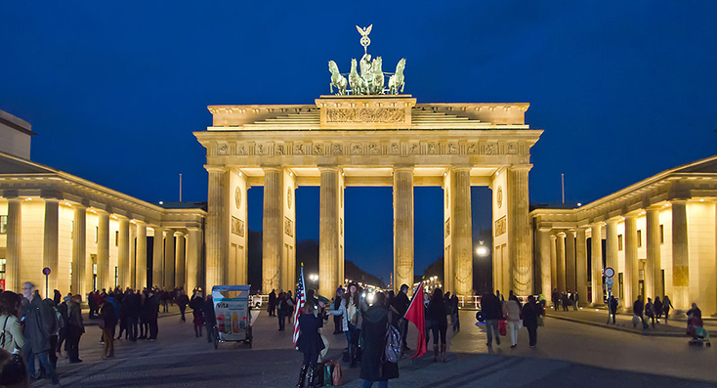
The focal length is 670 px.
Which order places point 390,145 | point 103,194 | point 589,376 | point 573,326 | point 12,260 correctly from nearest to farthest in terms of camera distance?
point 589,376, point 573,326, point 12,260, point 103,194, point 390,145

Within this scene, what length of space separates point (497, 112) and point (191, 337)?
33.2 meters

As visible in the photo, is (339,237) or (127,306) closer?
(127,306)

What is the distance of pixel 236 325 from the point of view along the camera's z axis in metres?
19.7

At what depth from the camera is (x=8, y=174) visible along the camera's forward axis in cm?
3497

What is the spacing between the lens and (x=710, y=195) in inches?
1290

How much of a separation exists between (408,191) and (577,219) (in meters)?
13.5

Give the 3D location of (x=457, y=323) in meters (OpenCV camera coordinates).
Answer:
(3.81, 4.99, 25.55)

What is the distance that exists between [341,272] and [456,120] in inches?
570

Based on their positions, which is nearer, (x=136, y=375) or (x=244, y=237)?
(x=136, y=375)

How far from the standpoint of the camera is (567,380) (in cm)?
1293

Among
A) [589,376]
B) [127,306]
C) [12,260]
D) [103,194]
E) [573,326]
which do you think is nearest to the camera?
[589,376]

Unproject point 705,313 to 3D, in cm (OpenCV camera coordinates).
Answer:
(1726, 592, 3303)

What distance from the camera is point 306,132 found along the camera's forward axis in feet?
161

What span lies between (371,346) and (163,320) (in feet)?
89.1

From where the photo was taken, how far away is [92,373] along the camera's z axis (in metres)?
14.4

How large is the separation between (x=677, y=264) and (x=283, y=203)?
92.4ft

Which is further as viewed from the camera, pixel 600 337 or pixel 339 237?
pixel 339 237

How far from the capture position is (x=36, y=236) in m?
38.4

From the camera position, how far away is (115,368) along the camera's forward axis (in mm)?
15154

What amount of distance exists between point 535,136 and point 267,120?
65.8 feet

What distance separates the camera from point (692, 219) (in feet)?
116

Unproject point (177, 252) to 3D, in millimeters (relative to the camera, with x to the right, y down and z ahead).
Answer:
(-15331, 4957, 56301)
